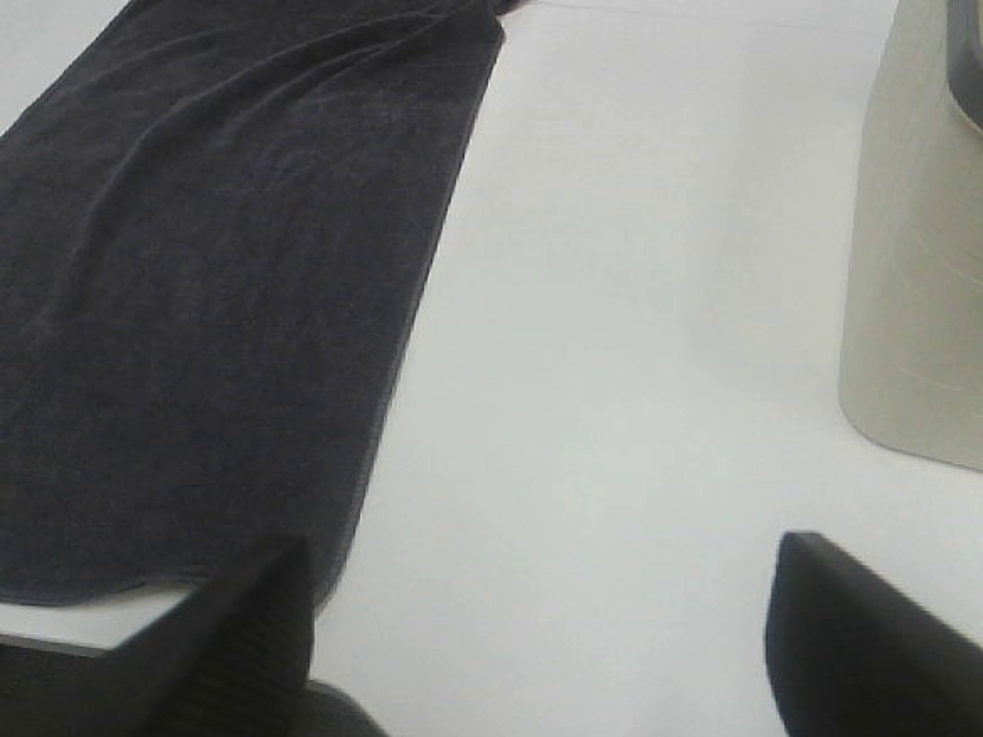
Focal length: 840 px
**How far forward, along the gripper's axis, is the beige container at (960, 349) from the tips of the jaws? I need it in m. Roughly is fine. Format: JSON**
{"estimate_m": 0.26}

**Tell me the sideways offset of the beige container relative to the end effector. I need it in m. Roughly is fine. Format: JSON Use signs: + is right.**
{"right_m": 0.19}

